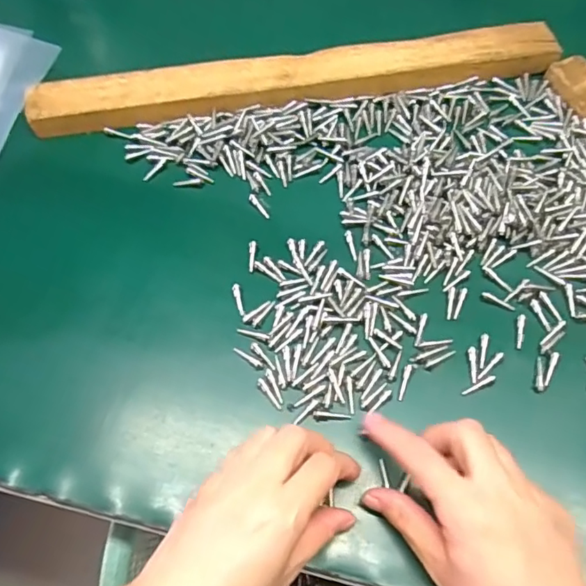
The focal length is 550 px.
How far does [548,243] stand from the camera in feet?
1.321

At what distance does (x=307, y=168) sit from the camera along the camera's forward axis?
0.443 metres

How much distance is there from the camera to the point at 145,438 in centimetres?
35.5

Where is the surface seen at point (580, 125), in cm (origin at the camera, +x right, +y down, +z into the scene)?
(23.4, -13.7, 44.6)

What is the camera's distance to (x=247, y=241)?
1.363ft

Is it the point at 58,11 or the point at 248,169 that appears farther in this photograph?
the point at 58,11

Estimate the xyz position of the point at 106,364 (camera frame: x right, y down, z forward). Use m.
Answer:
(-0.129, 0.049, 0.378)

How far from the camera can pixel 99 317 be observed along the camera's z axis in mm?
392

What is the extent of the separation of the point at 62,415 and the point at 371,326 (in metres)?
0.217

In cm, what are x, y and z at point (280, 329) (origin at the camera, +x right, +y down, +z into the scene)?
(-0.9, 2.6, 38.4)

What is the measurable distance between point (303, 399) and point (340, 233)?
0.130 metres

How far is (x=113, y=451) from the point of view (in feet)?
1.161

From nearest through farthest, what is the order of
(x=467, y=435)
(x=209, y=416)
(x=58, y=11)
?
(x=467, y=435) → (x=209, y=416) → (x=58, y=11)

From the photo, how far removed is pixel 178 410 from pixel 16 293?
0.150 m

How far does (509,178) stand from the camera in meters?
0.421

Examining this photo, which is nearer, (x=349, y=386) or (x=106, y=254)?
(x=349, y=386)

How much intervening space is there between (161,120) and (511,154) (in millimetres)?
291

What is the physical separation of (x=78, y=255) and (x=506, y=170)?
0.334 metres

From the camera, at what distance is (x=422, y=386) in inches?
14.43

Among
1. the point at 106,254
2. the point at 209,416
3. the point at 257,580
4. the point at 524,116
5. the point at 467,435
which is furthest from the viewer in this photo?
the point at 524,116

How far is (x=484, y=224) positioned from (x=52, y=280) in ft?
1.059

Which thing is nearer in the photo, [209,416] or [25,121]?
[209,416]

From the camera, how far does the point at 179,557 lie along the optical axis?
27.7 centimetres
